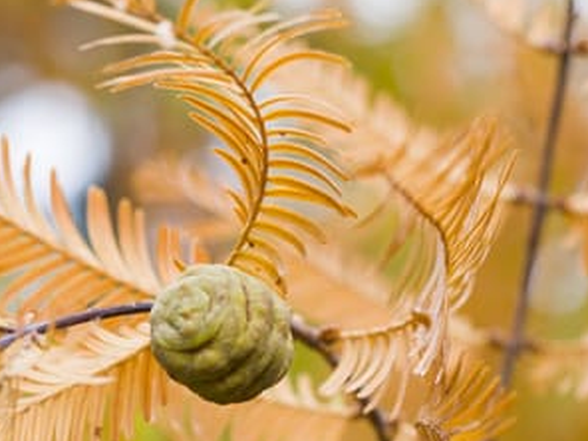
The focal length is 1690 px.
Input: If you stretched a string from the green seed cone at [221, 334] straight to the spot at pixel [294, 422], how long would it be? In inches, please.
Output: Best guess: 3.0 in.
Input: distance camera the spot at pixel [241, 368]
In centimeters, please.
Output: I'd say 20.5 cm.
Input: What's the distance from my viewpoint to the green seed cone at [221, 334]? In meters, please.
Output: It's about 0.203 m away.
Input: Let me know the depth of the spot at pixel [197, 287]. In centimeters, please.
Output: 20.7 cm from the camera.
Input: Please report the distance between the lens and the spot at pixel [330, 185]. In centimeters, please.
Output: The spot at pixel [330, 185] sits about 22.3 cm away.
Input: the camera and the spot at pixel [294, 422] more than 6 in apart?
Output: yes
